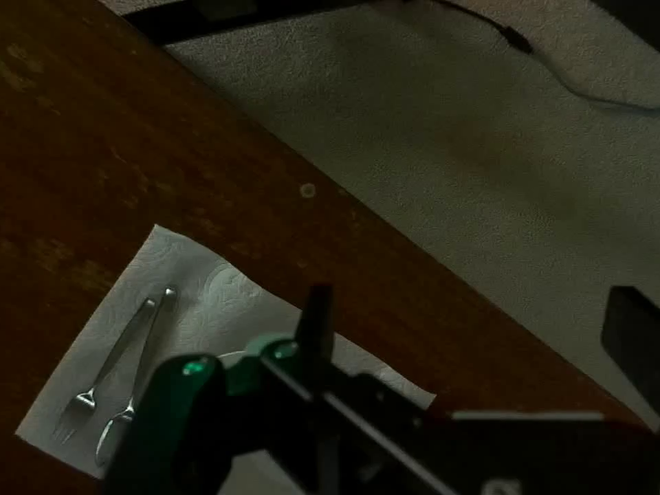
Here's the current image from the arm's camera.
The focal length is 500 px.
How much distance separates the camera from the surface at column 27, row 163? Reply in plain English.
Around 0.496 m.

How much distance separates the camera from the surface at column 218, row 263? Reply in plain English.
Around 0.516 m.

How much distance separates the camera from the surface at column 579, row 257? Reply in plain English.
Around 1.317 m.

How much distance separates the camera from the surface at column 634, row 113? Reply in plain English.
Around 1.237 m.

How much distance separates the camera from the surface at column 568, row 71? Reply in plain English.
Around 1.215 m.

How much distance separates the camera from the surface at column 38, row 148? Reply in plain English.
Around 0.494 m.

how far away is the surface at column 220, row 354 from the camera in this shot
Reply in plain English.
It's 0.527 m away.

